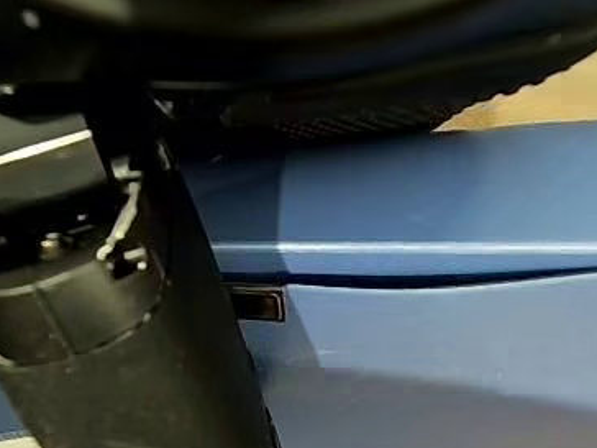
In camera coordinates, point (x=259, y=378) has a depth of 9 cm.
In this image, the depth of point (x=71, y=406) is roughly 7 cm.
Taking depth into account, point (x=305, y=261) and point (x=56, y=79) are 4 cm apart.
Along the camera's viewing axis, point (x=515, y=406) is 12 cm out.
